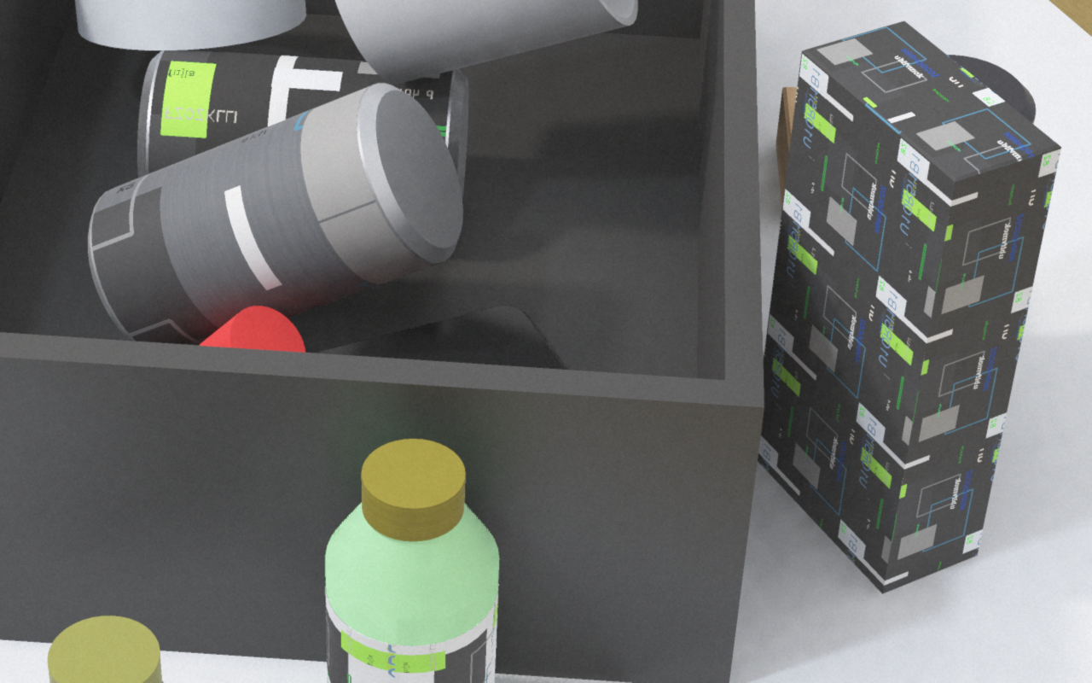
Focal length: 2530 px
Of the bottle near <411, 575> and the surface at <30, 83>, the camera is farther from the surface at <30, 83>.
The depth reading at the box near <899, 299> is 79 cm.
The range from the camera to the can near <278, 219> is 87 cm.
